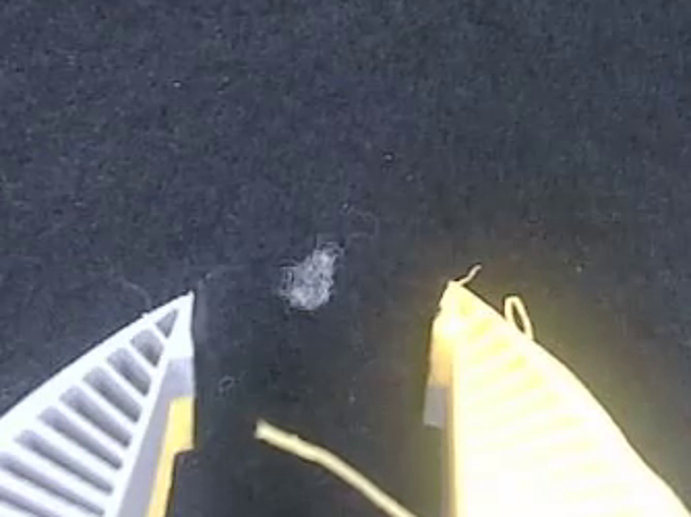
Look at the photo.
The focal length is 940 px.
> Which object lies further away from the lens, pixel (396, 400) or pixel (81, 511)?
Pixel (396, 400).
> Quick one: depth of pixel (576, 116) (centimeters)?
19.1 cm.
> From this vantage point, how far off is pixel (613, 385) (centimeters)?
19.4 cm.
